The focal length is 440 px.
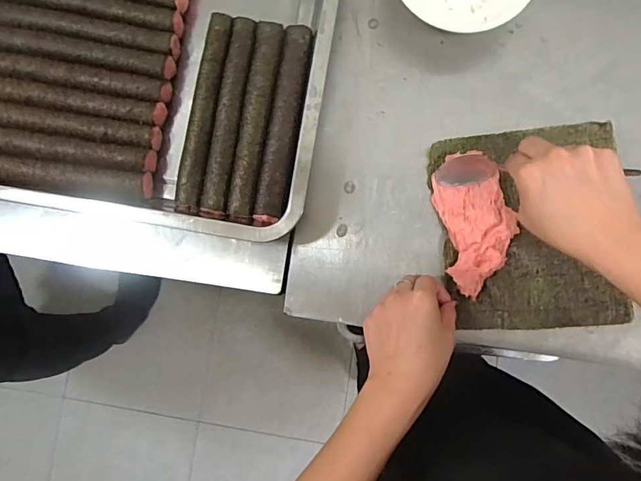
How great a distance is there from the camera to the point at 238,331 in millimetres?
1197

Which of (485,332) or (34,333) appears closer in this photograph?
(485,332)

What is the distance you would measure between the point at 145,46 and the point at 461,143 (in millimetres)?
339

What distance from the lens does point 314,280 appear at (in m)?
0.45

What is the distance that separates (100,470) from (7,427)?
0.41 metres

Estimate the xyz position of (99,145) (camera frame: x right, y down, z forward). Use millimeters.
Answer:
(-220, -95, 440)

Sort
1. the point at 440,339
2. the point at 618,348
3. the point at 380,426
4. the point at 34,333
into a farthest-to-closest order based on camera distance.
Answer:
the point at 34,333
the point at 618,348
the point at 440,339
the point at 380,426

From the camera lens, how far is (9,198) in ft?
1.41

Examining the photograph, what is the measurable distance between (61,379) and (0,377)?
39.1 cm

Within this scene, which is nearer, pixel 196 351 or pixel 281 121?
pixel 281 121

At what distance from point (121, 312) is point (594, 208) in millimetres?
1109

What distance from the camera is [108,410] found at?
4.006 ft

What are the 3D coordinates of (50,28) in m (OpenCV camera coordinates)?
(-0.275, -0.217, 0.450)

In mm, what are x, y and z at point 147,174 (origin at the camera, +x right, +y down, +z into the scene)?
(-174, -67, 445)

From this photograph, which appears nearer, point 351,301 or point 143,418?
point 351,301

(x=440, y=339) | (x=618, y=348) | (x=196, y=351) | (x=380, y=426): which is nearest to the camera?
(x=380, y=426)

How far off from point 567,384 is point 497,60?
96.2 cm

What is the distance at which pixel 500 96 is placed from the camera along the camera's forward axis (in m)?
0.45

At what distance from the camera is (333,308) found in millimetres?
445

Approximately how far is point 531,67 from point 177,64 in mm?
374

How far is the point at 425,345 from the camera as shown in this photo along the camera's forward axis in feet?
1.19

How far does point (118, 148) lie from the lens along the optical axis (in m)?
0.44

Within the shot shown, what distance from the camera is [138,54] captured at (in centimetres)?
44.7
